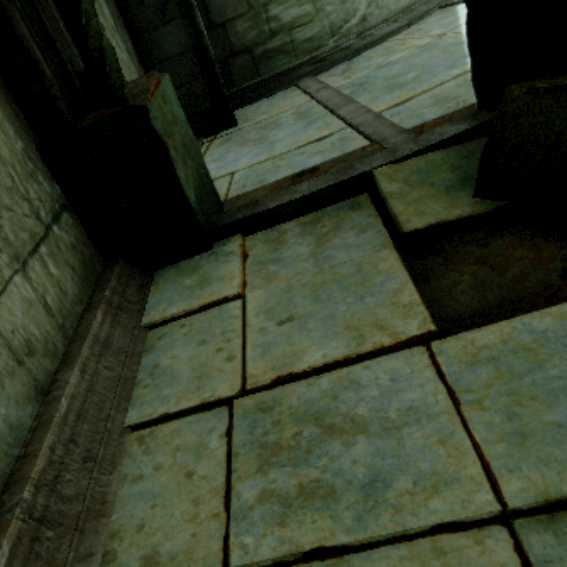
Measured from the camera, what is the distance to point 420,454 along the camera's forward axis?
5.40ft

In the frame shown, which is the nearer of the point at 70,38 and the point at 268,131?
the point at 70,38

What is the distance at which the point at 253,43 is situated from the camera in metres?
7.23

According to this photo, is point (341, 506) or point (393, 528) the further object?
point (341, 506)

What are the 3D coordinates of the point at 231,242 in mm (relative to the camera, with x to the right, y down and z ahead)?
(-344, -228, 3485)

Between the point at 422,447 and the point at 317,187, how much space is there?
2.18 meters

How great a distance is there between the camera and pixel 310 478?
1.69m

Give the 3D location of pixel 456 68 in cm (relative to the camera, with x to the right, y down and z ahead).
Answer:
(146, -179, 528)

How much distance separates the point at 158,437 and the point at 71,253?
1.42m

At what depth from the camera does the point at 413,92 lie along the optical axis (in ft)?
16.9

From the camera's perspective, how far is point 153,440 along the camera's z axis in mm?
2134

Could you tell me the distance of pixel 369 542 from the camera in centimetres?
144

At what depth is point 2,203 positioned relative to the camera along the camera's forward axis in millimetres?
2561

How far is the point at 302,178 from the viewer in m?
4.25

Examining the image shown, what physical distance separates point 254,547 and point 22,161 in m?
2.38

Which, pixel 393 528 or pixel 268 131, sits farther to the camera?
pixel 268 131

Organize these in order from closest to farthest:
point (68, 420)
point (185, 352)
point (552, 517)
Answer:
point (552, 517) < point (68, 420) < point (185, 352)

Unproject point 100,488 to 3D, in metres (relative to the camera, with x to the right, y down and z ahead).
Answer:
(-0.71, 0.80, 1.94)

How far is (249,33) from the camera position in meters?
7.18

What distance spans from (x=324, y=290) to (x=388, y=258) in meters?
0.34

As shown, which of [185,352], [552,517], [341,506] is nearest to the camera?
[552,517]

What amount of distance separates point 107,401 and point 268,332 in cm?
81

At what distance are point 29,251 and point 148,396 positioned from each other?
963 millimetres
